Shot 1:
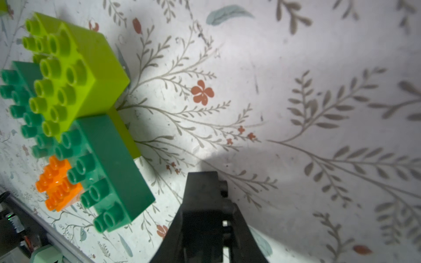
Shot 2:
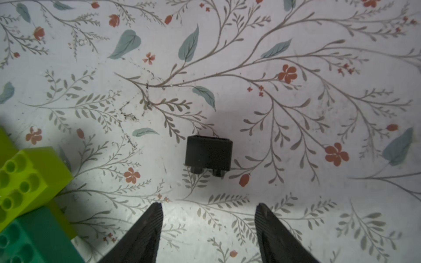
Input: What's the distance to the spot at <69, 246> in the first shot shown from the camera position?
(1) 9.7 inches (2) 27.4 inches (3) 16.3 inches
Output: 1
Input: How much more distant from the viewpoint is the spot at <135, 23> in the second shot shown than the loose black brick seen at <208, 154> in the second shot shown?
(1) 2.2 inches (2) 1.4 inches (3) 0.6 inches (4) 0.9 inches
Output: 2
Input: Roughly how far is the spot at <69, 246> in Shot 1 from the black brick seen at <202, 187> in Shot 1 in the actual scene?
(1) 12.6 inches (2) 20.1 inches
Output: 1
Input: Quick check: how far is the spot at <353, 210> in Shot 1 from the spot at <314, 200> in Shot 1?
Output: 0.6 inches
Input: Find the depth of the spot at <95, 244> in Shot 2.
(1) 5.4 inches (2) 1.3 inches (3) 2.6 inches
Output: 1
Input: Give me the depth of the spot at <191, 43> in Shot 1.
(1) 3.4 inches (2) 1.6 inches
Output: 1
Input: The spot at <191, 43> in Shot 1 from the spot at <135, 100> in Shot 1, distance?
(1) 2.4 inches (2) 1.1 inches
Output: 1
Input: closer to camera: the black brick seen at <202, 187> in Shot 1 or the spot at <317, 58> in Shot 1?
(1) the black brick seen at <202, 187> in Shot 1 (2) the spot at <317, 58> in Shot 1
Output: 2
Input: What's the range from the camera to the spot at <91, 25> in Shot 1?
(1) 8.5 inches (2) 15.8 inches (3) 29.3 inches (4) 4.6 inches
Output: 4
